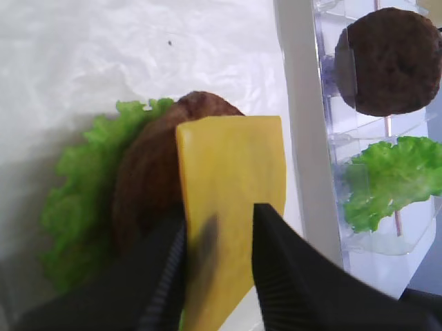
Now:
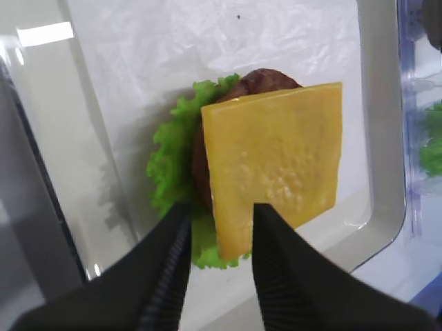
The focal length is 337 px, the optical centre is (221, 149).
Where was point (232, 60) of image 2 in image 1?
[162, 88]
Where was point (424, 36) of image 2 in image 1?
[338, 94]
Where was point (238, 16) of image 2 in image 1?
[169, 43]
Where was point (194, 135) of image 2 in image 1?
[116, 168]
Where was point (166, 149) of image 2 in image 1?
[74, 185]
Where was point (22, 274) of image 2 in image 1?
out of view
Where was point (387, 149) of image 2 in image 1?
[319, 201]
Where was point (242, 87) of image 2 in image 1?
[181, 107]
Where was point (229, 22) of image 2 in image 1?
[159, 47]
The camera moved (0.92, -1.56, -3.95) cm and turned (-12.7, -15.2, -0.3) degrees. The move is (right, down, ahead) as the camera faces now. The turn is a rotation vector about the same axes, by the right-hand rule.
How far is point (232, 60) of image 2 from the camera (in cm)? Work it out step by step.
Match in image 1: (162, 88)
Lens distortion: small
With the camera's turn undone = (162, 88) rotated by (12.7, 15.2, 0.3) degrees = (252, 7)
Disparity in y = 7 − 60 = -53 px
Pixels from centre = 7 − 149 = -142 px
Depth = (focal length × move down − pixels from centre × move ahead) ÷ disparity = (337 × (-1.56) − (-142) × (-3.95)) ÷ (-53) = (-525.72 − 560.9) ÷ (-53) = -1086.62 ÷ (-53) = 20.5 cm
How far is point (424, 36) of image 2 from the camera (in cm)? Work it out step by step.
Match in image 1: (338, 94)
Lens distortion: small
With the camera's turn undone = (338, 94) rotated by (12.7, 15.2, 0.3) degrees = (466, -1)
Disparity in x = 466 − 424 = 42 px
Pixels from centre = 466 − 221 = 245 px
Depth = (focal length × move right − pixels from centre × move ahead) ÷ disparity = (337 × 0.92 − 245 × (-3.95)) ÷ 42 = (310.04 − (-967.75)) ÷ 42 = 1277.79 ÷ 42 = 30.4 cm
